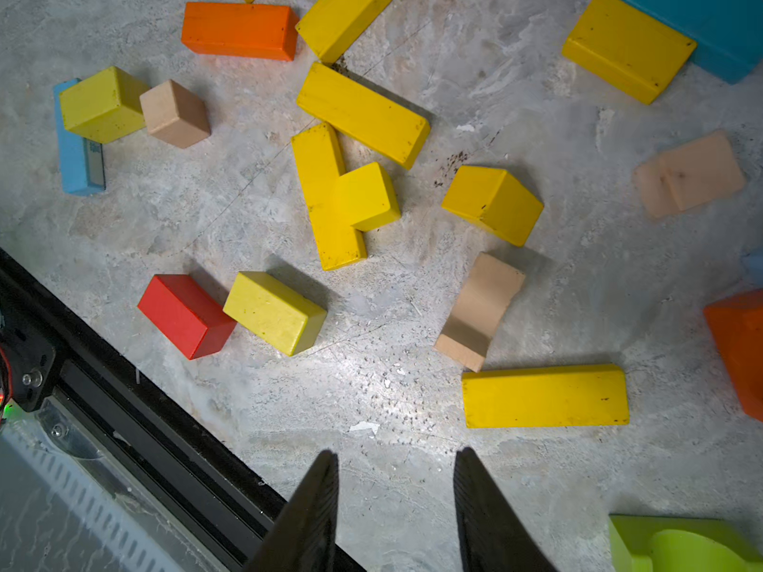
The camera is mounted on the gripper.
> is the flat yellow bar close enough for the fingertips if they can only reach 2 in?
No.
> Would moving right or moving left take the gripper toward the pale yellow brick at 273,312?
Left.
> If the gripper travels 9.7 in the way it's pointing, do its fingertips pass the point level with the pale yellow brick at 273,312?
Yes.
